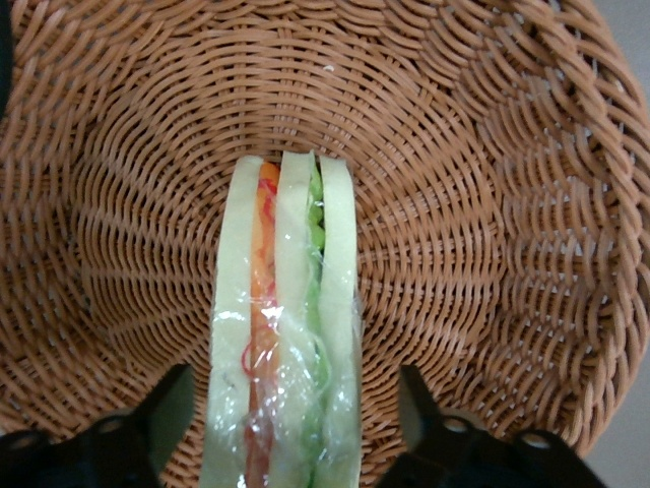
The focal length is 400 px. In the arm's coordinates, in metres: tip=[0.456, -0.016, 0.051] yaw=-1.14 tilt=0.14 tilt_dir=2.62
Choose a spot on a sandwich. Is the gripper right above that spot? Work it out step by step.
Sandwich: at (284, 356)
Spot straight below the gripper: (298, 375)
Offset right in the image ≈ 0.003 m
Offset up in the image ≈ 0.028 m
Image right, in the arm's axes = (cos(yaw), sin(yaw)) = (cos(-1.14), sin(-1.14)) = (0.418, -0.909)
Image up, in the arm's axes = (-sin(yaw), cos(yaw)) = (0.909, 0.418)
Move = offset right × image right + offset up × image up = 0.003 × (0.418, -0.909) + 0.028 × (0.909, 0.418) = (0.027, 0.009) m
New position = tip + move = (0.456, -0.016) + (0.027, 0.009) = (0.483, -0.007) m
Length of the move = √(0.027² + 0.009²) = 0.028 m
Lined up (within 0.02 m)? 0.028 ≥ 0.02, so no
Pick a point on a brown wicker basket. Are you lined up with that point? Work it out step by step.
Brown wicker basket: at (447, 203)
Spot straight below the gripper: (298, 375)
Offset right in the image ≈ 0.064 m
Offset up in the image ≈ 0.067 m
Image right, in the arm's axes = (cos(yaw), sin(yaw)) = (cos(-1.14), sin(-1.14)) = (0.418, -0.909)
Image up, in the arm's axes = (-sin(yaw), cos(yaw)) = (0.909, 0.418)
Move = offset right × image right + offset up × image up = 0.064 × (0.418, -0.909) + 0.067 × (0.909, 0.418) = (0.088, -0.030) m
New position = tip + move = (0.456, -0.016) + (0.088, -0.030) = (0.544, -0.046) m
Length of the move = √(0.088² + (-0.030)²) = 0.093 m
Lined up (within 0.02 m)? 0.093 ≥ 0.02, so no
